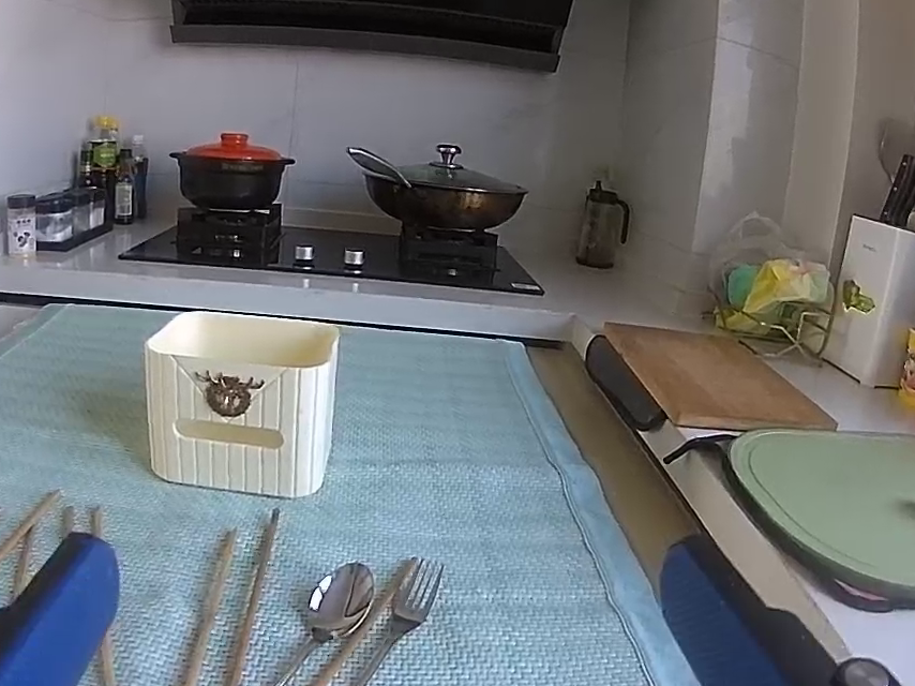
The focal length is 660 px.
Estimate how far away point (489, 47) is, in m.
1.32
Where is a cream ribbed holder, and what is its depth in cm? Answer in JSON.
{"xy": [243, 416], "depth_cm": 53.3}
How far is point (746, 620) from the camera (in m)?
0.08
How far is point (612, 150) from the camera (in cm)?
146.9
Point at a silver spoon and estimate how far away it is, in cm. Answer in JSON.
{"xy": [340, 604], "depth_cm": 41.4}
